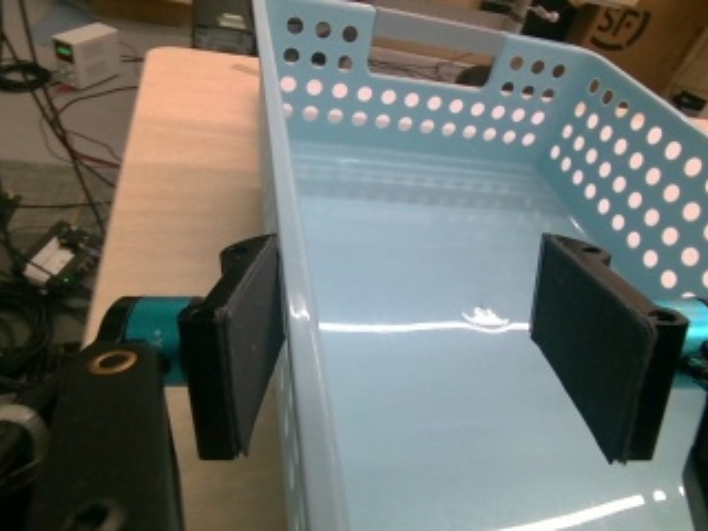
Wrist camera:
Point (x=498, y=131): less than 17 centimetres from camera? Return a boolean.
False
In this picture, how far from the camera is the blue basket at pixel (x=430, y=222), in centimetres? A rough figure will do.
About 28 centimetres.
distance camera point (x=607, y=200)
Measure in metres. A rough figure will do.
About 0.28 metres.
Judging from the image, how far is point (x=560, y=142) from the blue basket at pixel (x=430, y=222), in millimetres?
About 124 millimetres.
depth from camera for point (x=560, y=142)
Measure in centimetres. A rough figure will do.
About 33 centimetres.
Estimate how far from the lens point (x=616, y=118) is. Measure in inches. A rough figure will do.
About 11 inches.
